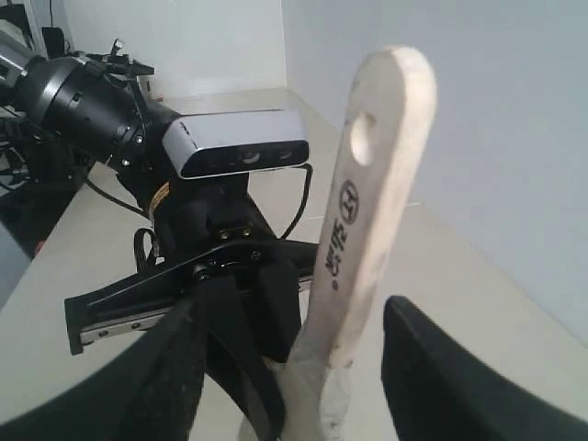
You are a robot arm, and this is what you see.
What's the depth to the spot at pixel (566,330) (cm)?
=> 51.7 cm
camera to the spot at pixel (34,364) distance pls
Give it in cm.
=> 54.3 cm
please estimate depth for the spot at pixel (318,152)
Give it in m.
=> 1.122 m
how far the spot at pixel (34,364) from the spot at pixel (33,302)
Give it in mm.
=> 141 mm
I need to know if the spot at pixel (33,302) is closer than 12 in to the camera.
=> no
